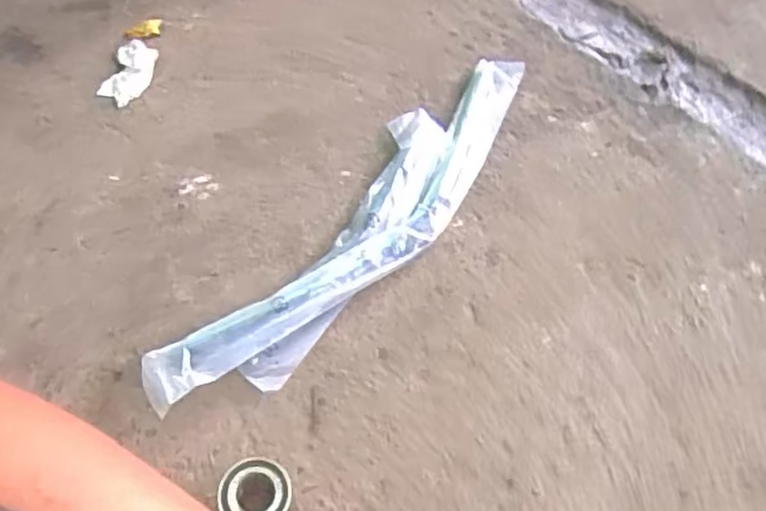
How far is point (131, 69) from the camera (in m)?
0.86
